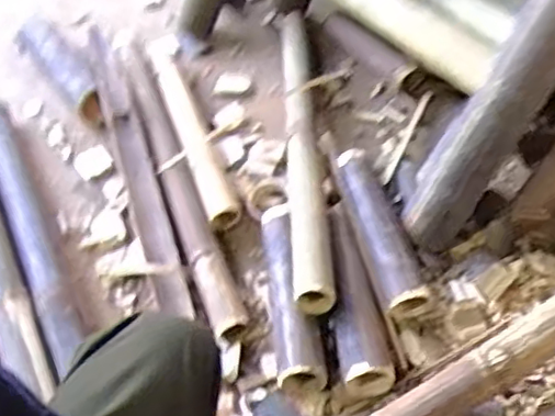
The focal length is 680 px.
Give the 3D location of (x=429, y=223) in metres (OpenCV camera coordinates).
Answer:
(0.200, 0.020, 0.907)

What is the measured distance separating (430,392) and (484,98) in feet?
1.16

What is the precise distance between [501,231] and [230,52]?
1.909 feet

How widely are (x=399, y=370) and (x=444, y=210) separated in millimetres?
215

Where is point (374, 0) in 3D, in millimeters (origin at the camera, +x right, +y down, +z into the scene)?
(143, -306, 1004)

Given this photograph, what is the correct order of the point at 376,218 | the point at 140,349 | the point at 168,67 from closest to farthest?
the point at 140,349
the point at 376,218
the point at 168,67

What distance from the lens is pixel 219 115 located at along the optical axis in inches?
44.47

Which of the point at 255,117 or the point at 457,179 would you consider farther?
the point at 255,117

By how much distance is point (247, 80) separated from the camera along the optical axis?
1.18 metres

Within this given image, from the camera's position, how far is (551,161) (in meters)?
0.90

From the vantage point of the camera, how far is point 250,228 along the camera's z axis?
992mm

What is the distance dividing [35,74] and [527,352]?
920mm

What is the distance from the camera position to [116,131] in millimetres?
1062

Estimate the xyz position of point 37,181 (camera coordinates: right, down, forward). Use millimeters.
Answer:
(-375, -41, 1053)

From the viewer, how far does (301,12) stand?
51.59 inches

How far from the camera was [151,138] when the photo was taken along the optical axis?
3.703ft

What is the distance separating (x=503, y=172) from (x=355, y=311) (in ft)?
1.25

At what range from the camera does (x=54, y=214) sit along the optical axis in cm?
102.4

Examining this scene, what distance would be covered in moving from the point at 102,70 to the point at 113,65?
2.3 cm

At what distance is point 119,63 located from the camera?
1.17 m

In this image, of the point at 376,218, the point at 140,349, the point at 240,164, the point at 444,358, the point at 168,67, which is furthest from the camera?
the point at 168,67

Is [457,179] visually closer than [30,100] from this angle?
Yes
